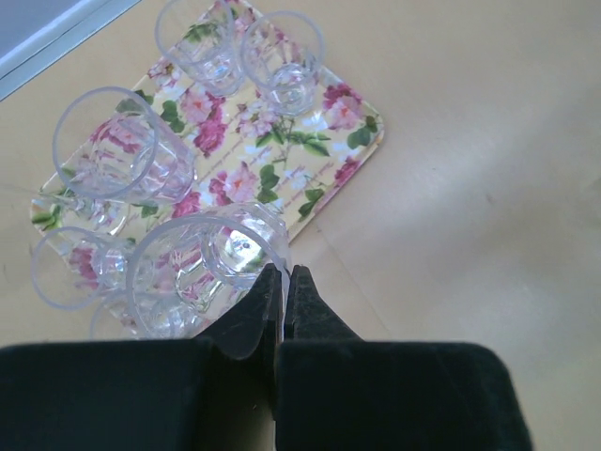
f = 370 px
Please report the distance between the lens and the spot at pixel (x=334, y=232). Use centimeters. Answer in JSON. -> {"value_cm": 33.3}
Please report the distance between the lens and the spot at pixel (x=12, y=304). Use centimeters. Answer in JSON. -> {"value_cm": 36.2}
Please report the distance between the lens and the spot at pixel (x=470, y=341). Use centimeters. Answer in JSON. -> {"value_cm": 31.1}
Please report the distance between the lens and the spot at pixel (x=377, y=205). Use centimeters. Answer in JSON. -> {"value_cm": 33.1}
